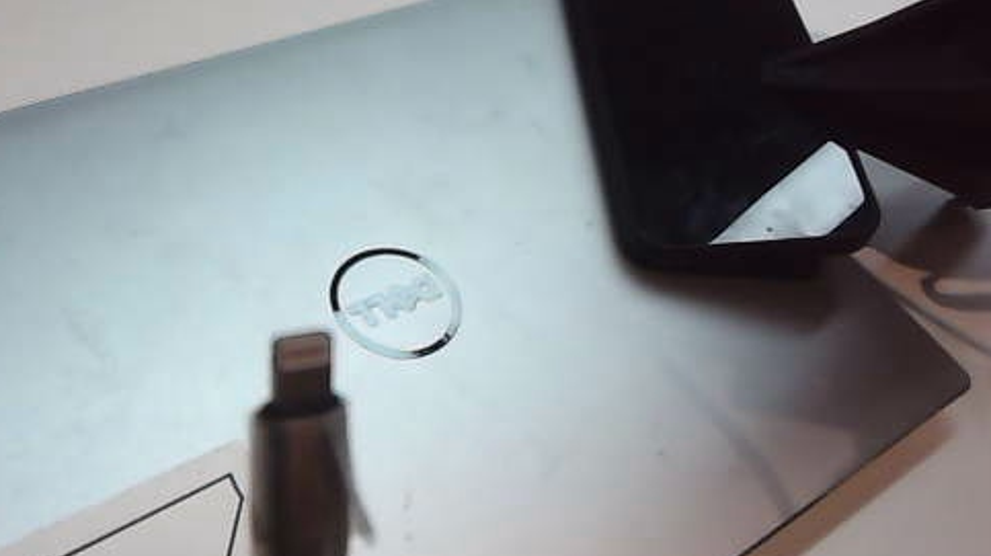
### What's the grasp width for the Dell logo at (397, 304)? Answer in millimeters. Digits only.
40

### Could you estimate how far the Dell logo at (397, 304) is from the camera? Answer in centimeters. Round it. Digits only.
28

